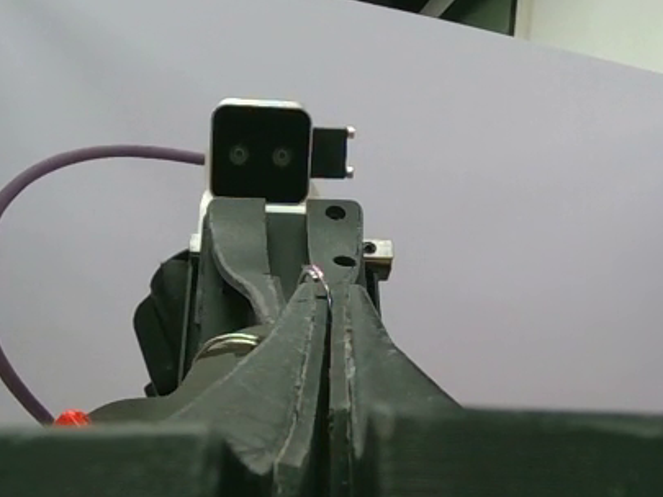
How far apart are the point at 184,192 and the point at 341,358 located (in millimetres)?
645

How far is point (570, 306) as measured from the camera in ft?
2.673

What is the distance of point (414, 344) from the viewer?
2.523 feet

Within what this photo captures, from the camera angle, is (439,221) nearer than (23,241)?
No

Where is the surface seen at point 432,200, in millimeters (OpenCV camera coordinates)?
(113, -54, 782)

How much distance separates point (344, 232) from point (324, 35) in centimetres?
55.4

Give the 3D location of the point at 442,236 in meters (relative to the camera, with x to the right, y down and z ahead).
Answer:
(0.123, -0.014, 0.783)

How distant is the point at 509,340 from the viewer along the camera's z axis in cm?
79.5

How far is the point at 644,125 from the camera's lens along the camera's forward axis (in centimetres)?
85.3

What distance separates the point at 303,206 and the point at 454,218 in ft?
1.727

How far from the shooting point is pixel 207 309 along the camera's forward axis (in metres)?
0.248

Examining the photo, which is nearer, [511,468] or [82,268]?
[511,468]

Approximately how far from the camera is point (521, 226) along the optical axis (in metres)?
0.805

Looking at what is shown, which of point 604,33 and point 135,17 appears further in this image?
point 604,33

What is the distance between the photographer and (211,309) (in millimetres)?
245

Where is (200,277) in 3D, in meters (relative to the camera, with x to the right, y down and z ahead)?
(-0.048, 0.010, 0.261)

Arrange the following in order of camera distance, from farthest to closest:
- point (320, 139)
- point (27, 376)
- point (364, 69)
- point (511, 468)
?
point (364, 69)
point (27, 376)
point (320, 139)
point (511, 468)

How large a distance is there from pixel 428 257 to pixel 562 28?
1.283 meters

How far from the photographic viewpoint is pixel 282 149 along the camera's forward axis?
0.974 ft

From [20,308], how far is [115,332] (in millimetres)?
93

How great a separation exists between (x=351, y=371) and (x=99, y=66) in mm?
689

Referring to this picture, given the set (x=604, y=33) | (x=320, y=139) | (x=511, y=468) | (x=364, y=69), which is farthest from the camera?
(x=604, y=33)

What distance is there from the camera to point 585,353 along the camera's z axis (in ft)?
2.676
